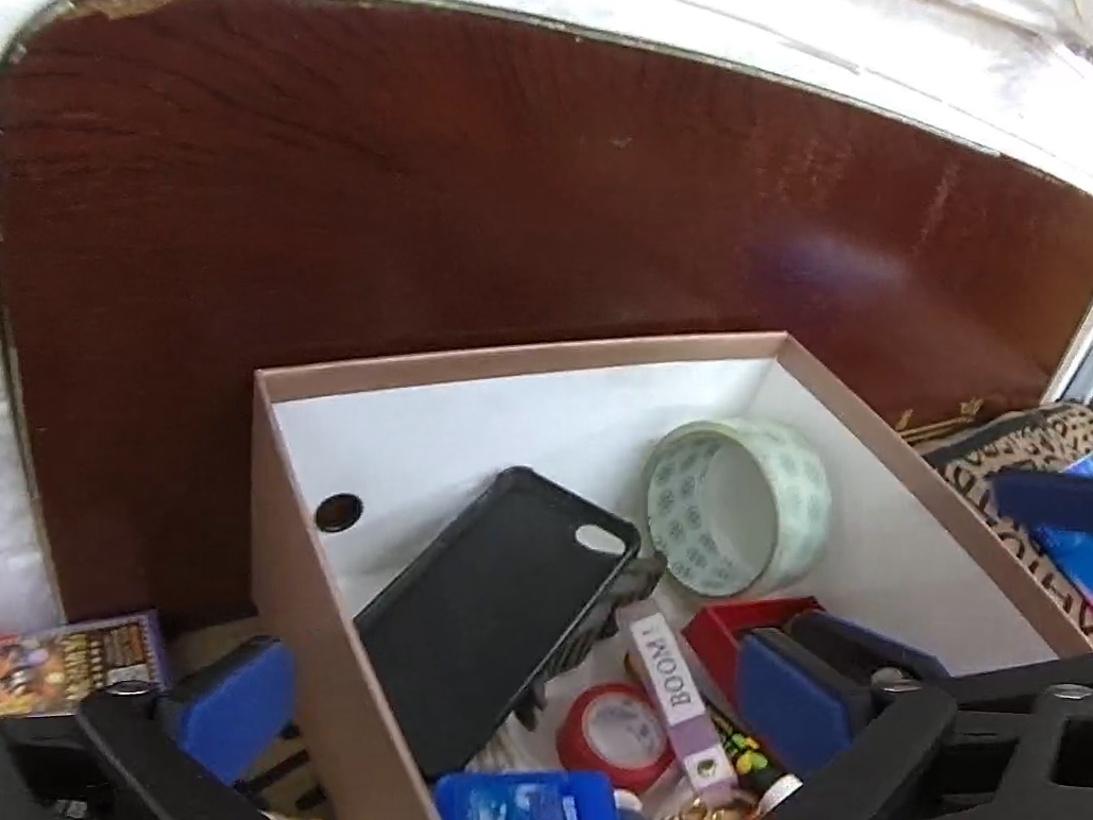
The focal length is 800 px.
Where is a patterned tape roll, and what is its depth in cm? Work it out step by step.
Location: (737, 493)
Edges: (647, 512), (830, 503)
Apparent size = sqrt((830 - 647)^2 + (512 - 503)^2) = 183 px
Actual size ≈ 8.9 cm
Depth = focal length * actual size / apparent size = 800 * 8.9 / 183 = 38.9 cm
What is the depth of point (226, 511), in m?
0.288
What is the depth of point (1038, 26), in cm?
34.7
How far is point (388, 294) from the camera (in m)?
0.265
